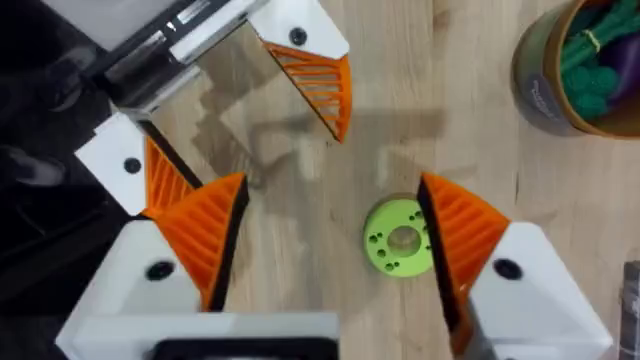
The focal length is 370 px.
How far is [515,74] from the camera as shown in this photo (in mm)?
383

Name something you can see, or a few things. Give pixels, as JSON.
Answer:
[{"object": "lime-green ring", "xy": [399, 237]}]

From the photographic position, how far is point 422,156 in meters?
0.409

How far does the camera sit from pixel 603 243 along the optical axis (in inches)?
16.63

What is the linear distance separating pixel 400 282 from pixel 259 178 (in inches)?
8.22

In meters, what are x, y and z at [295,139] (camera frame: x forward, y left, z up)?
(0.410, 0.032, 0.040)

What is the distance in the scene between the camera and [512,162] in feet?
1.335

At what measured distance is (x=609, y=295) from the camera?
43.5 cm

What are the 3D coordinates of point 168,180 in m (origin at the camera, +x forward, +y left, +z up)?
(0.234, 0.100, -0.004)

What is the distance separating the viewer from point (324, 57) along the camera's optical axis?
22.3cm

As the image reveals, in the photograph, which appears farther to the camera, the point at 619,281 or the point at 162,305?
the point at 619,281

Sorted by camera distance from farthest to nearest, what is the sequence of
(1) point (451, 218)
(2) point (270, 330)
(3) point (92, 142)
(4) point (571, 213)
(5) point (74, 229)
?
1. (4) point (571, 213)
2. (5) point (74, 229)
3. (3) point (92, 142)
4. (1) point (451, 218)
5. (2) point (270, 330)

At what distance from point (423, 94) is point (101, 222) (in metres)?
0.345

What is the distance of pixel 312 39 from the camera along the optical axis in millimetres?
220

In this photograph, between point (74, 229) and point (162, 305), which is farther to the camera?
point (74, 229)

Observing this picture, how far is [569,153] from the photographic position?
1.322 ft

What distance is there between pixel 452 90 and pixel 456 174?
0.305 feet

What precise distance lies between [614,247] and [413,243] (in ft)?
0.764
